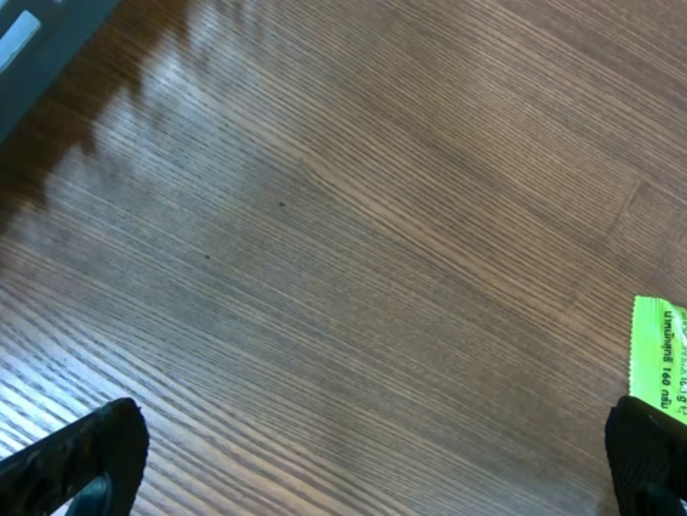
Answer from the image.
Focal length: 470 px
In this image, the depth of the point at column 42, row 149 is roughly 244 mm.
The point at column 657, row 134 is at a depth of 249 mm.
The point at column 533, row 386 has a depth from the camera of 246 mm.
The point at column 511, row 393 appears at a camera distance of 246 mm.
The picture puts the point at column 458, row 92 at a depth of 248 mm.
